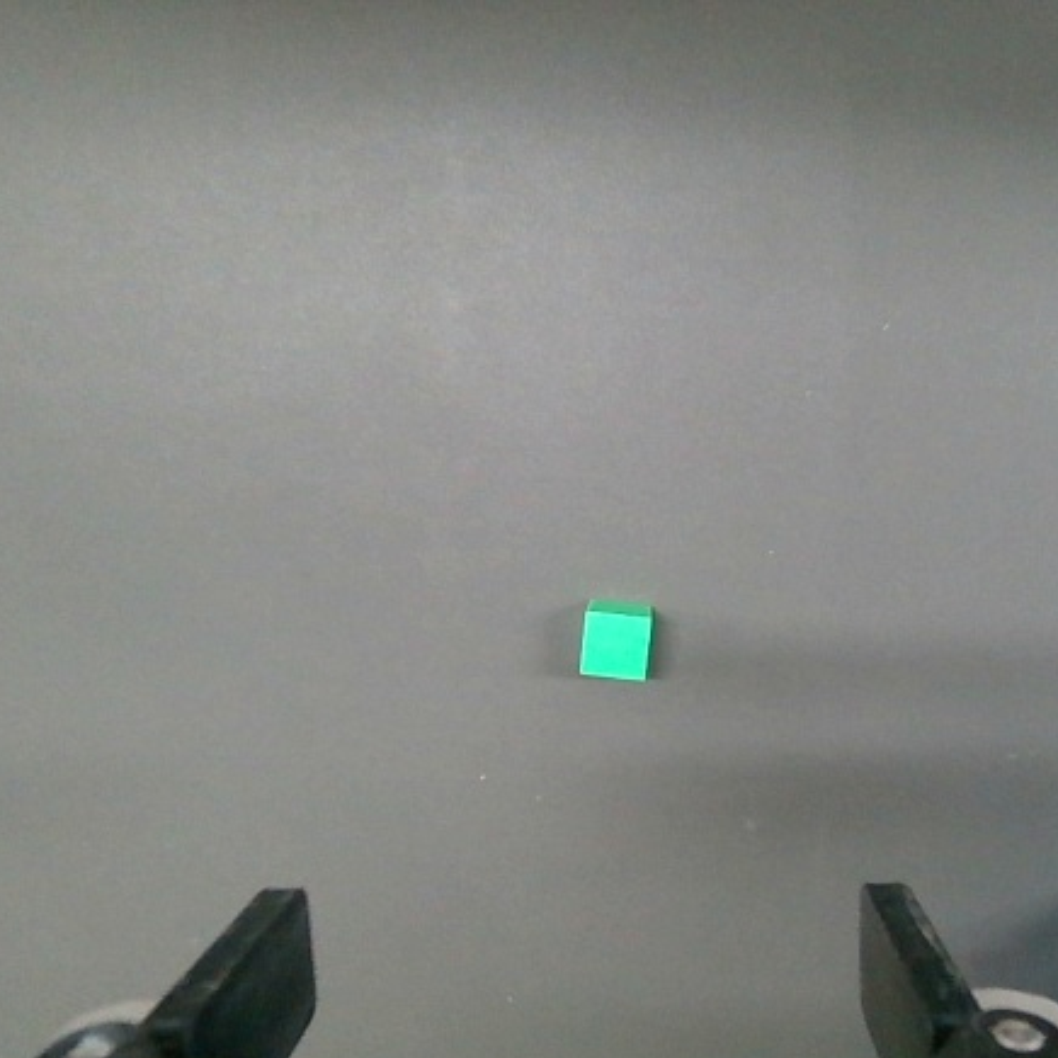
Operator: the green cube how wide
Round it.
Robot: 4 cm
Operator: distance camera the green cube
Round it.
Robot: 50 cm
